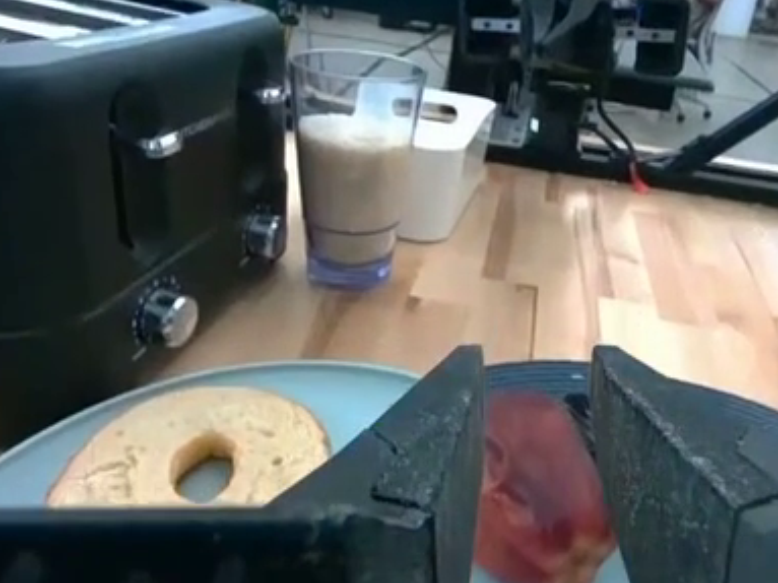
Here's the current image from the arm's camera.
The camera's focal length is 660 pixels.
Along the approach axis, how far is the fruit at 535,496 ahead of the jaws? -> roughly 0.084 m
